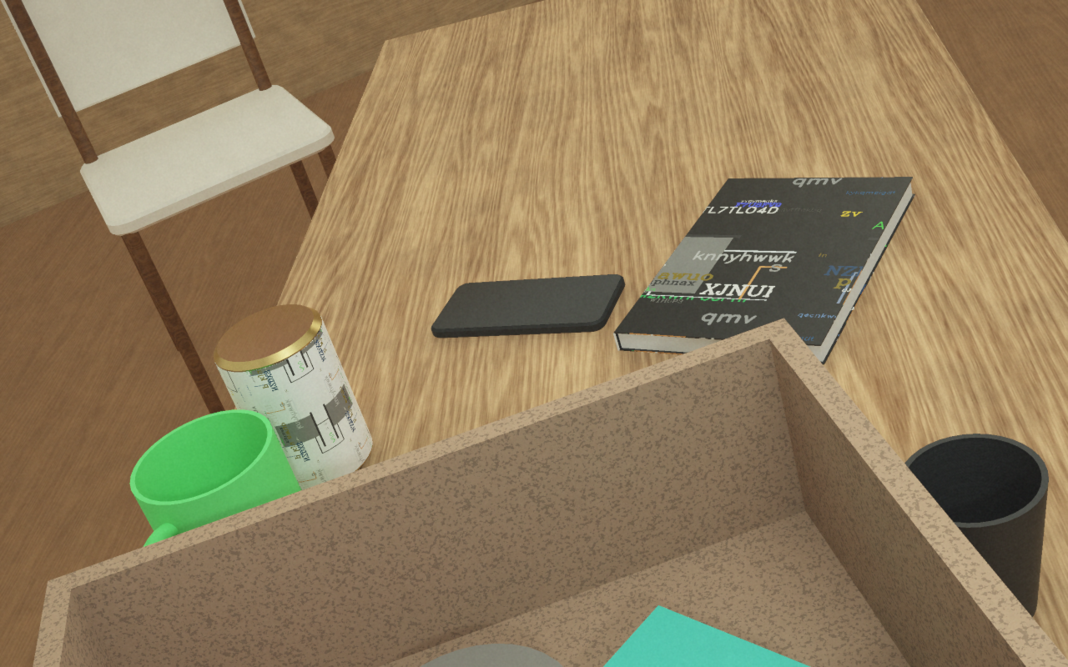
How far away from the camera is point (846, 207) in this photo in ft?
3.202

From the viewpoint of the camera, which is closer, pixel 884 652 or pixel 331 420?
pixel 884 652

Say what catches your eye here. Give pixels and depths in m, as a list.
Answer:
- can [296,390]: 0.834 m
- phone [530,307]: 0.993 m

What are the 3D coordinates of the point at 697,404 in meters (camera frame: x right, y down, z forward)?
(0.085, 0.037, 0.681)

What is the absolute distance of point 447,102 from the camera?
1.437 meters

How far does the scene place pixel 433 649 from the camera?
0.717m

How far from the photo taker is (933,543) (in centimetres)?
52.1

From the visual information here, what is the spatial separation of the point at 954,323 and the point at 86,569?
21.43 inches

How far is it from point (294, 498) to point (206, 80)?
346.9 cm

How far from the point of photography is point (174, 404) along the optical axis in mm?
2658

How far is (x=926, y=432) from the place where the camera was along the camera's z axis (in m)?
0.763

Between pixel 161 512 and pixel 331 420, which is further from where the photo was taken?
pixel 331 420

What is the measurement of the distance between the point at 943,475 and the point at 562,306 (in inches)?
15.62

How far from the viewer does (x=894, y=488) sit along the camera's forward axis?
1.813ft

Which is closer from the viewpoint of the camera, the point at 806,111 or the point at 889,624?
the point at 889,624

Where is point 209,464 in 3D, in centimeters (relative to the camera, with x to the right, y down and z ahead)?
(-20.3, 8.2, 82.0)

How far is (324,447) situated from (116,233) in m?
1.599

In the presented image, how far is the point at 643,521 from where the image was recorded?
70.9cm
